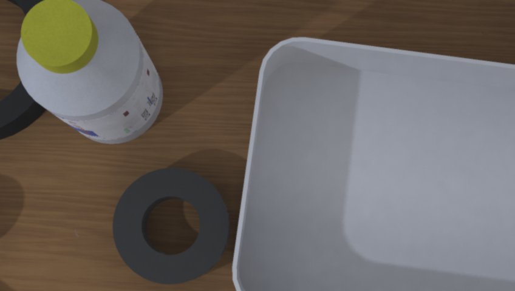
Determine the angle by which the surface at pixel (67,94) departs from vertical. ~32 deg
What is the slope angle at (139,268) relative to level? ~0 deg
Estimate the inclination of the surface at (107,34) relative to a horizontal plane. ~58 deg
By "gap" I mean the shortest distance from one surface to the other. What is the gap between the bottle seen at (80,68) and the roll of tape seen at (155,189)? ~25 millimetres
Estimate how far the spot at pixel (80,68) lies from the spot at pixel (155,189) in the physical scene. ~108 millimetres
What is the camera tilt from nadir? ~8 deg
